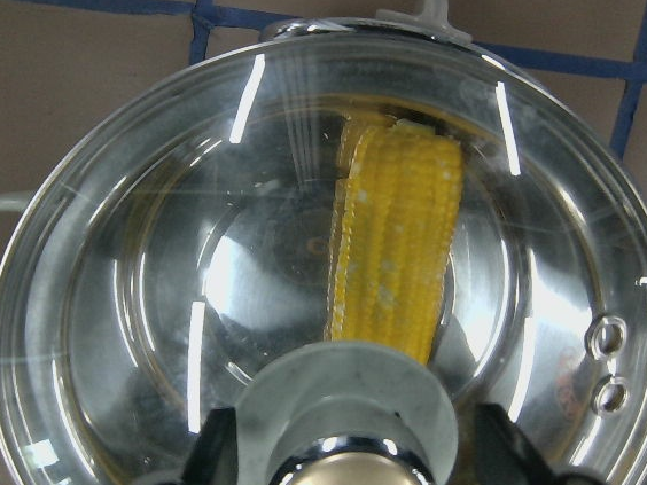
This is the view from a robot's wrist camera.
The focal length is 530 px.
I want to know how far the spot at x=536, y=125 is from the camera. 18.0 centimeters
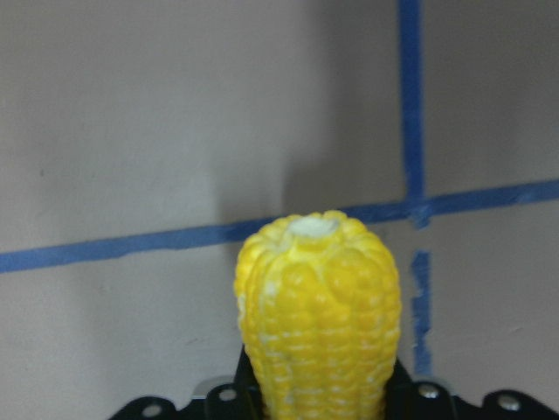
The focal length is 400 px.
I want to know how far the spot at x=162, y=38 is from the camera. 19.5 centimeters
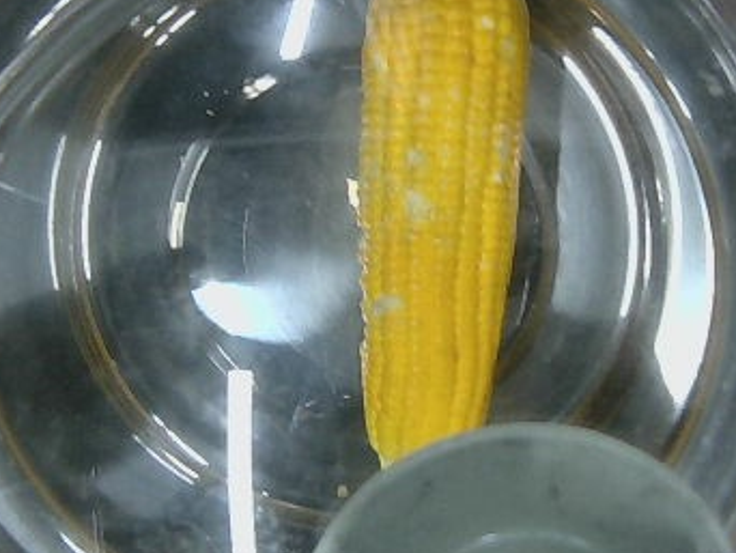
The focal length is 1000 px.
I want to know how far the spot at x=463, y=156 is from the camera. 28.2 centimeters
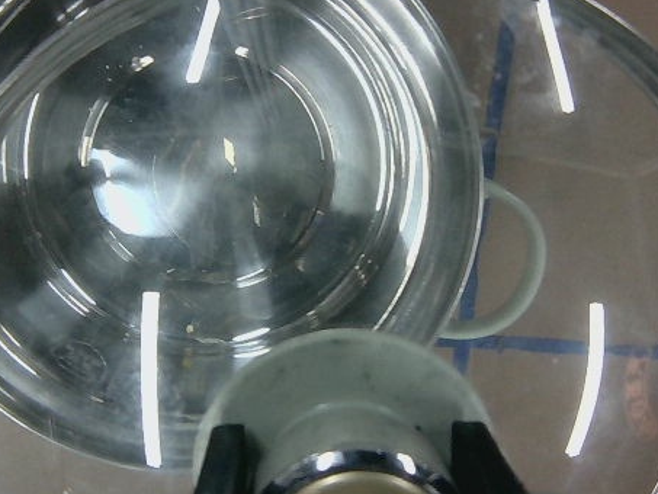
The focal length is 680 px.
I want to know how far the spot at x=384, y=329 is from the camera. 31.5 centimeters
